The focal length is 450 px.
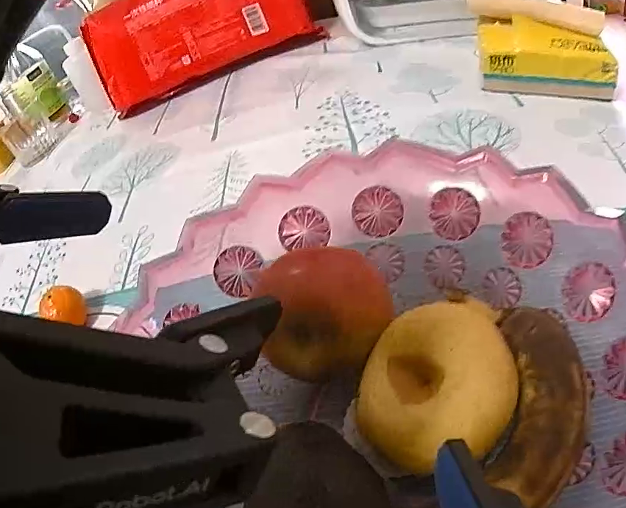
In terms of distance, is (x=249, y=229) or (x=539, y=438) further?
(x=249, y=229)

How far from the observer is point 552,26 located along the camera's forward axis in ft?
1.154

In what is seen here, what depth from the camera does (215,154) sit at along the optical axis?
42.9 cm

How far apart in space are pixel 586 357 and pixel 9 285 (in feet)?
1.639

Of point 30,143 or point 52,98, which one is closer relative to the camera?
point 30,143

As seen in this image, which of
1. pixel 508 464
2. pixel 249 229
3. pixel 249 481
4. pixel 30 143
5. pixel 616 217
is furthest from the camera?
pixel 30 143

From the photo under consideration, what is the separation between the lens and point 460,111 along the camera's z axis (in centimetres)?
38.0

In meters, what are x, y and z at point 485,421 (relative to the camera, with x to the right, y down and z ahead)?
(0.062, 0.059, 0.145)

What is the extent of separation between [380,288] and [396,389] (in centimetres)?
5.2

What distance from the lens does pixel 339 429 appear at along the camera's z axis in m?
0.214

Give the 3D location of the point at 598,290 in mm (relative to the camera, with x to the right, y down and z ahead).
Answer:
(134, 12, 181)

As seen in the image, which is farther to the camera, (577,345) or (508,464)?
(577,345)

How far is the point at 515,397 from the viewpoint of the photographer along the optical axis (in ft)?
0.498

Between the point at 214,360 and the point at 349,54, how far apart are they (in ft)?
1.660

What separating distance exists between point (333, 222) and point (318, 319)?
0.257ft

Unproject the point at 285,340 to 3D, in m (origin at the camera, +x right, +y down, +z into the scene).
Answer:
(-0.013, 0.039, 0.201)

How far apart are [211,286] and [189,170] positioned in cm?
21.7

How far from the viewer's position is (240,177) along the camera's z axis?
0.389m

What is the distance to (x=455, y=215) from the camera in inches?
9.36

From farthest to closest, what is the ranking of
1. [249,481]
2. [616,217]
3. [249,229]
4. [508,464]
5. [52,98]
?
[52,98] → [249,229] → [616,217] → [508,464] → [249,481]

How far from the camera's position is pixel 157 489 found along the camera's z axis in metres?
0.065

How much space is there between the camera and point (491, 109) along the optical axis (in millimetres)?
375

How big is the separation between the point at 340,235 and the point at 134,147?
0.354 meters
